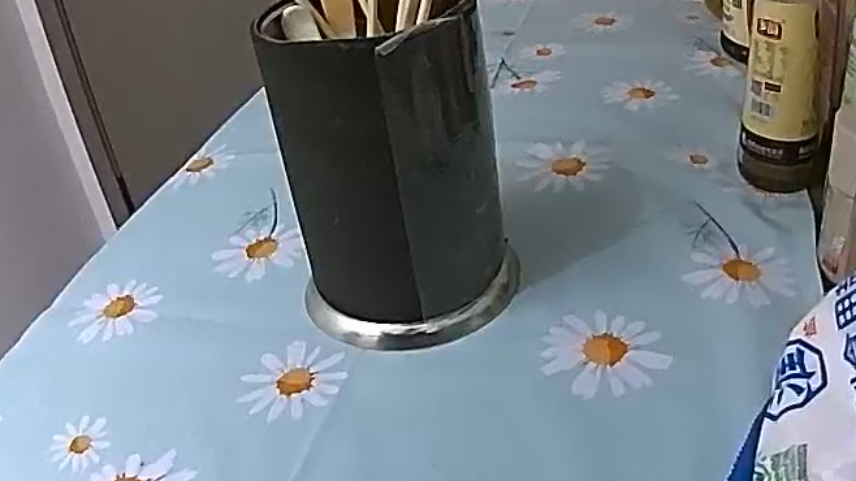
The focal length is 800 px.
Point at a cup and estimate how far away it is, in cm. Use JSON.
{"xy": [383, 124], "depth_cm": 34.1}
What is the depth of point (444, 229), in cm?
38.1
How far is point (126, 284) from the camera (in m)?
0.501
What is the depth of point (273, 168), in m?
0.596
